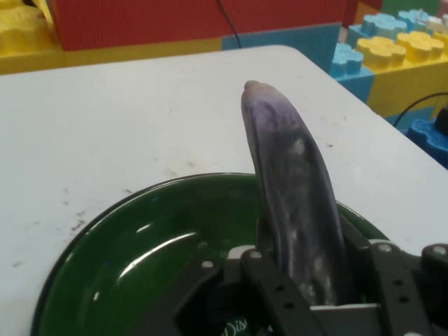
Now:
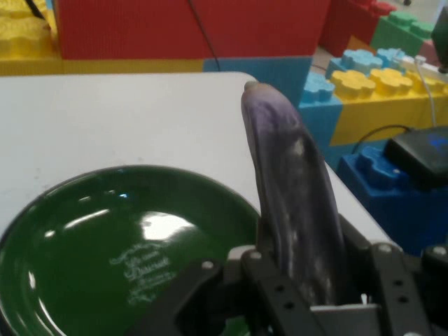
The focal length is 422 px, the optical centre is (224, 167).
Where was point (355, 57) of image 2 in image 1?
[376, 21]
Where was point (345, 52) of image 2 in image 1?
[365, 18]
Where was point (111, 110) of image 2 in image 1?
[139, 103]
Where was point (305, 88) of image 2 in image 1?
[333, 60]
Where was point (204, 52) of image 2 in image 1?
[222, 28]
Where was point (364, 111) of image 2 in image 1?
[396, 80]
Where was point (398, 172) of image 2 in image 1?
out of view
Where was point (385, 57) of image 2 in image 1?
[408, 19]
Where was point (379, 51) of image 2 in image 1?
[400, 14]
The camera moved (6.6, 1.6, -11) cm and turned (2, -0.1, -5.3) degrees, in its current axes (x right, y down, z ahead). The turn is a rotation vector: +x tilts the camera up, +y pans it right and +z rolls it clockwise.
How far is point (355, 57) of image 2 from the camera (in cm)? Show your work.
Match in image 1: (376, 21)
Lens distortion: small
With the camera's turn undone = (376, 21) rotated by (-2, 0.1, 5.3) degrees = (387, 52)
Parallax in x = 387 - 355 = 32 px
Pixels from centre = 387 - 224 = 163 px
Depth = (focal length * move right - pixels from centre * move ahead) / parallax = (422 * 6.6 - 163 * (-11)) / 32 = (2785.2 - (-1793)) / 32 = 4578.2 / 32 = 143.1 cm
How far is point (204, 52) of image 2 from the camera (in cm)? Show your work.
Match in image 1: (222, 28)
Lens distortion: small
With the camera's turn undone = (222, 28) rotated by (-2, 0.1, 5.3) degrees = (235, 45)
Parallax in x = 235 - 204 = 31 px
Pixels from centre = 235 - 224 = 11 px
Depth = (focal length * move right - pixels from centre * move ahead) / parallax = (422 * 6.6 - 11 * (-11)) / 31 = (2785.2 - (-121)) / 31 = 2906.2 / 31 = 93.7 cm
